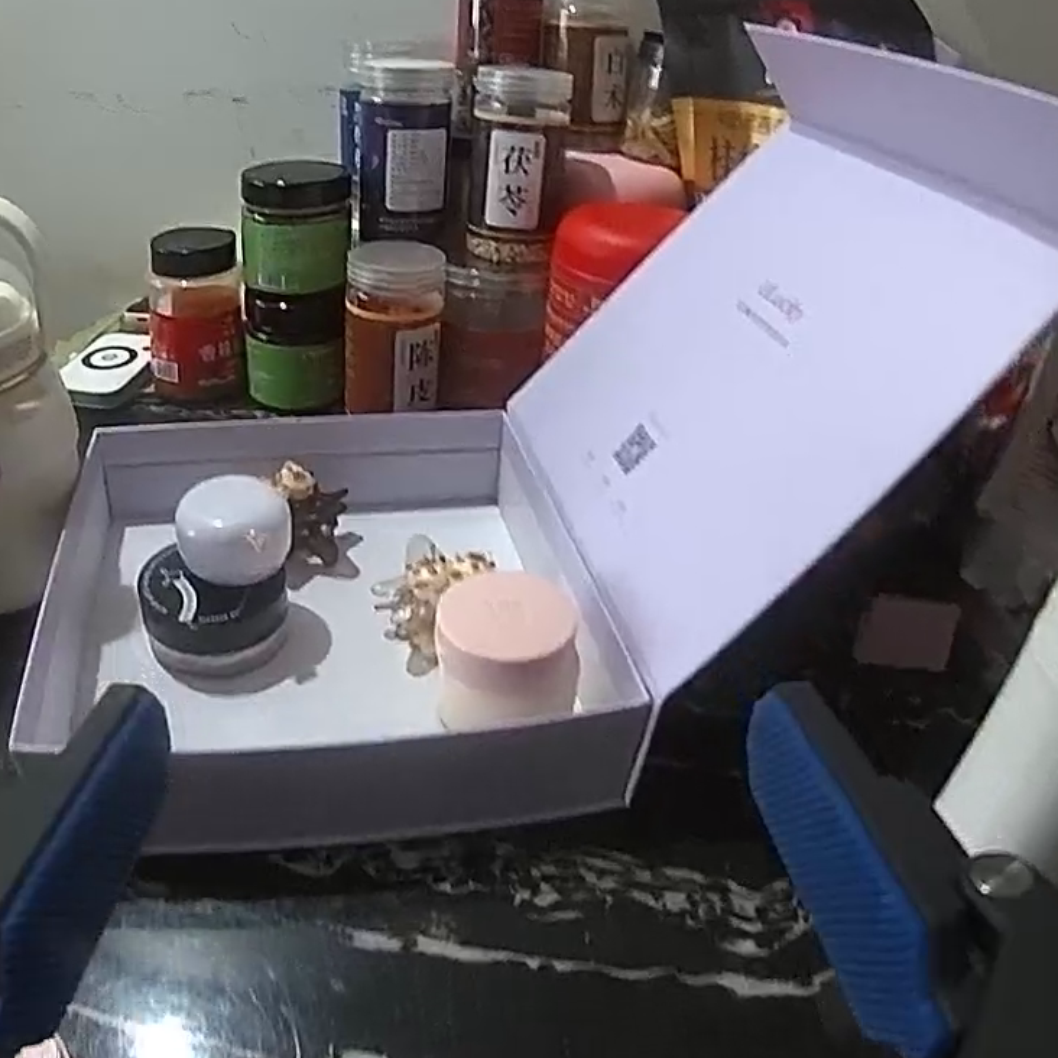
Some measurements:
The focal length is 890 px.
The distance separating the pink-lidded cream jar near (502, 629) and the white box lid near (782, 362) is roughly 153 mm.
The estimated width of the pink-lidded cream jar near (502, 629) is 48 mm.
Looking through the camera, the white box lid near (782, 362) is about 337 mm away.
